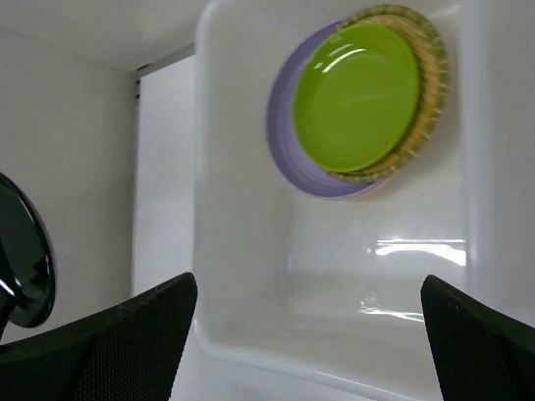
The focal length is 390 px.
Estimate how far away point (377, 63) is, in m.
0.382
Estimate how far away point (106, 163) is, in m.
0.764
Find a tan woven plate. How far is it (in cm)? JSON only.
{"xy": [408, 24], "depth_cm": 36.0}
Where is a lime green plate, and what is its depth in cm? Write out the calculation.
Pixel: (356, 95)
Opposite edges: (316, 163), (395, 33)
Apparent size = sqrt((395 - 316)^2 + (163 - 33)^2) = 152 px
Physical size: about 14.8 cm
Depth = focal length * physical size / apparent size = 390 * 14.8 / 152 = 38.0 cm
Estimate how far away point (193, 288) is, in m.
0.149
